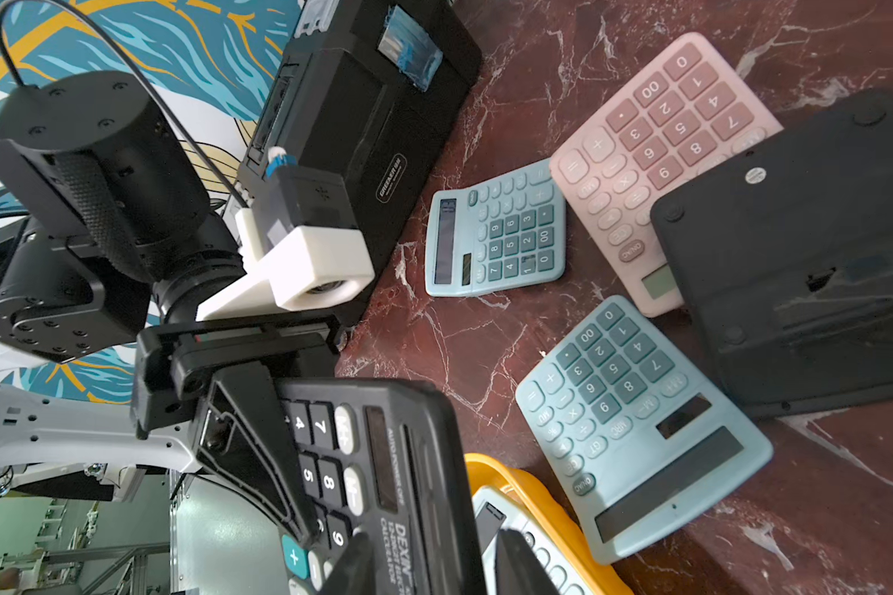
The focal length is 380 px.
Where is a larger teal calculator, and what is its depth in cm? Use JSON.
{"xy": [638, 425], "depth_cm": 25.6}
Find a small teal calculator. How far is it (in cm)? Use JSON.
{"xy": [496, 237], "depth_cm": 38.8}
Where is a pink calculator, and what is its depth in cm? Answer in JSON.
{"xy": [655, 148], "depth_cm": 26.8}
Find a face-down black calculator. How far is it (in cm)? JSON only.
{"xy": [826, 254], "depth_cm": 19.7}
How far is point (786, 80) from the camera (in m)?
0.263
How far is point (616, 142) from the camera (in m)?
0.283
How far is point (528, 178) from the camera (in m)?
0.385
